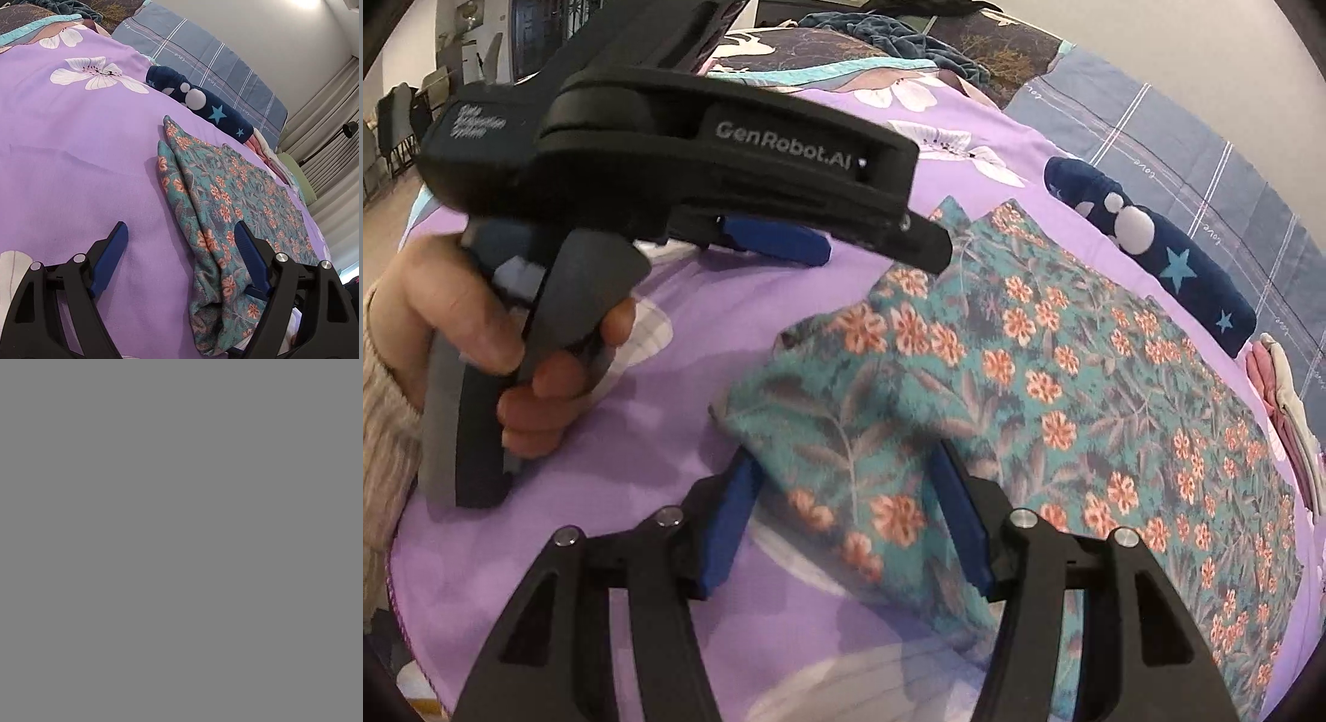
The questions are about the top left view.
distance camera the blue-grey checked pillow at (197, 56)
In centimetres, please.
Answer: 81.4 centimetres
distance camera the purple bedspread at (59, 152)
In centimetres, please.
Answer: 11.6 centimetres
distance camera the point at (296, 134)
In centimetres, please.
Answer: 142.8 centimetres
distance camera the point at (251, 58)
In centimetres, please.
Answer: 102.5 centimetres
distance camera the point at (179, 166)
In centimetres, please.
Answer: 17.0 centimetres
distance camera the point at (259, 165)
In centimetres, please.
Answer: 44.7 centimetres
